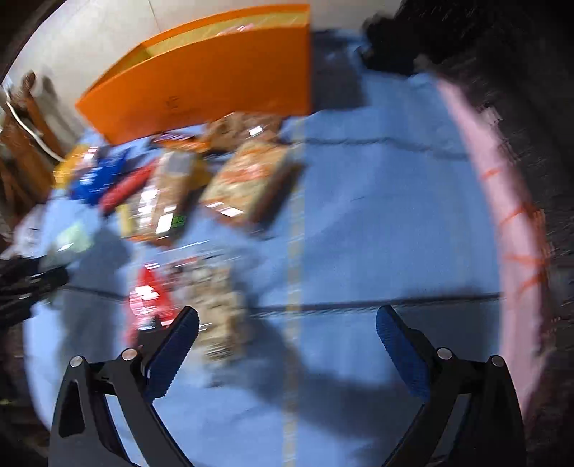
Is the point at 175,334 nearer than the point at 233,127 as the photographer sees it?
Yes

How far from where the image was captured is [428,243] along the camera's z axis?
168 mm

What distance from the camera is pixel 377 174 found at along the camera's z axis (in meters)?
0.194

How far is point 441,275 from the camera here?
15.7cm

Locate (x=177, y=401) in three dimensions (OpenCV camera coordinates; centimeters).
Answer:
(-9.6, 13.6, 13.9)

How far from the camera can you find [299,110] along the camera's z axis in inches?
8.51

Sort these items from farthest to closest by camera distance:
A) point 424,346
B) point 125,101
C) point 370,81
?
point 370,81
point 125,101
point 424,346

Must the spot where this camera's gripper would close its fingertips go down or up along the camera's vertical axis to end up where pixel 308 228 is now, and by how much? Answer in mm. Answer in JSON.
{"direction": "up", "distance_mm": 50}

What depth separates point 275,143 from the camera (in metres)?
0.181

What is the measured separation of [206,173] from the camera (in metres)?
0.204

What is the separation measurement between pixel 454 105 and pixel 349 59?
0.194 metres

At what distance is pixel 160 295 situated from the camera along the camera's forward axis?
0.134 m

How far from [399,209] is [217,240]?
0.536ft

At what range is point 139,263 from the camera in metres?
0.183

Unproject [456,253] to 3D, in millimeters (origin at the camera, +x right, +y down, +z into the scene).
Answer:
(156, 8, 162)

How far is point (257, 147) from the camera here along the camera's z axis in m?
0.181

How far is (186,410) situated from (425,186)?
307 millimetres

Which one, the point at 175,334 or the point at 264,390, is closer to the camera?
the point at 175,334

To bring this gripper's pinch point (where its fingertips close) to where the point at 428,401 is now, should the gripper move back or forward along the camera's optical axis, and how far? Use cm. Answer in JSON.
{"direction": "back", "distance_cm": 8.4}

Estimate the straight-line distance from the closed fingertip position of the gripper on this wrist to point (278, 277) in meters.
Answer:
0.043

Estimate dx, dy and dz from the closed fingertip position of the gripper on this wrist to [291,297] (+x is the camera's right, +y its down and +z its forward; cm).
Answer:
(0.1, 0.3, 3.5)

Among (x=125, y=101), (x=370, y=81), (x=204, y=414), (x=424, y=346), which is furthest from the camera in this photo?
(x=370, y=81)

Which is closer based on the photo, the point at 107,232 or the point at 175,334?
the point at 175,334

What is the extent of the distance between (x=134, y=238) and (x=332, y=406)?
0.725 ft

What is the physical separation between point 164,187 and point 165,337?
0.145 m

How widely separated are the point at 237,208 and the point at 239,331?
89 mm

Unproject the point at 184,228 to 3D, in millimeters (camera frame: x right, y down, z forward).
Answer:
(-97, -16, 191)
